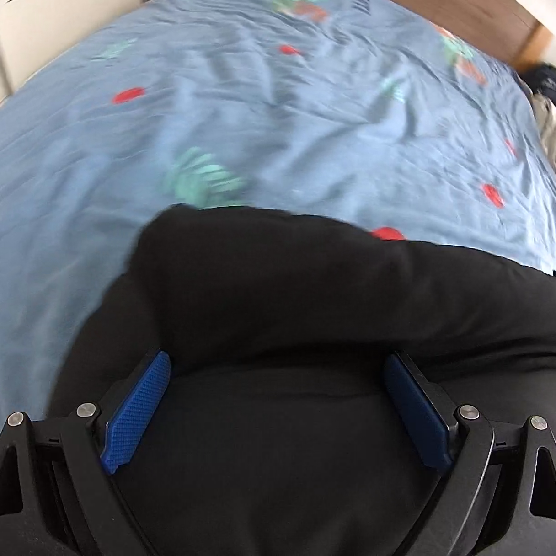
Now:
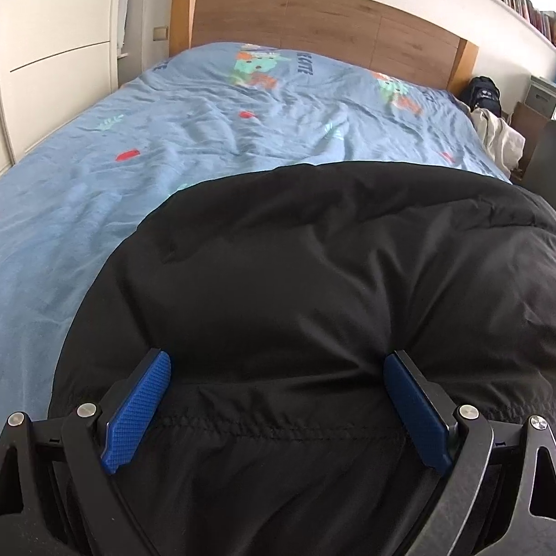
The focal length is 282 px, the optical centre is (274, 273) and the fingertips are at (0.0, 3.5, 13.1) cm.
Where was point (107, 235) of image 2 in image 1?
[86, 228]
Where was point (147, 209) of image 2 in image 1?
[138, 191]
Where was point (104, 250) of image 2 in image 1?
[81, 253]
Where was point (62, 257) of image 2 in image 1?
[33, 256]
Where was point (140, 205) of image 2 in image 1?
[130, 180]
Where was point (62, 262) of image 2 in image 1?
[33, 263]
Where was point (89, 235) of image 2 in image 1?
[63, 223]
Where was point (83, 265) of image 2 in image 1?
[56, 273]
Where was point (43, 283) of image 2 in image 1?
[13, 291]
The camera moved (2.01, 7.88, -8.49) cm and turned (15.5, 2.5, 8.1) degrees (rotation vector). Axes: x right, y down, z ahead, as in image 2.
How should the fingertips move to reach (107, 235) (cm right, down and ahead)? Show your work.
In image 1: (86, 228)
Lens distortion: noticeable, but triangulation still works here
With the camera's turn undone = (86, 228) rotated by (-15.5, -2.5, -8.1) degrees = (67, 333)
Shift in y = 333 - 235 = 98 px
Pixels from centre = 333 - 273 = 60 px
Depth = (focal length * move down - pixels from centre * move ahead) / shift = (282 * 7.88 - 60 * (-8.49)) / 98 = (2222.16 - (-509.4)) / 98 = 2731.56 / 98 = 27.9 cm
Right of the camera: about -19.0 cm
Down from the camera: about -4.3 cm
From the fingertips = (right, down, depth) - fingertips = (-19.0, -4.3, 27.9) - (0.0, 3.5, 13.1) = (-19.0, -7.8, 14.8) cm
Would closing now pinch that exact spot? no
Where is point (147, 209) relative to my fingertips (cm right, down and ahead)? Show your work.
In image 1: (138, 191)
Lens distortion: noticeable, but triangulation still works here
With the camera's turn undone = (138, 191) rotated by (-15.5, -2.5, -8.1) degrees = (122, 289)
Shift in y = 289 - 209 = 80 px
Pixels from centre = 289 - 273 = 16 px
Depth = (focal length * move down - pixels from centre * move ahead) / shift = (282 * 7.88 - 16 * (-8.49)) / 80 = (2222.16 - (-135.84)) / 80 = 2358 / 80 = 29.5 cm
Right of the camera: about -14.7 cm
Down from the camera: about -7.4 cm
From the fingertips = (right, down, depth) - fingertips = (-14.7, -7.4, 29.5) - (0.0, 3.5, 13.1) = (-14.7, -10.9, 16.4) cm
Would closing now pinch that exact spot? no
